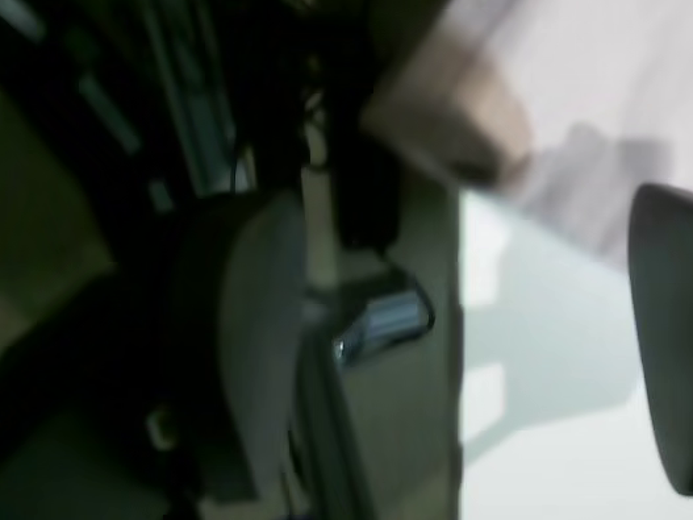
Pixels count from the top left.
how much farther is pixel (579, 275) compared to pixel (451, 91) 29 millimetres.
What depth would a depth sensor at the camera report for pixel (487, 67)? 123 millimetres.
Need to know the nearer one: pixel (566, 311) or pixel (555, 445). Pixel (566, 311).
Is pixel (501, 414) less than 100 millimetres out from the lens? No.
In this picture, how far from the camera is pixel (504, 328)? 158 millimetres.
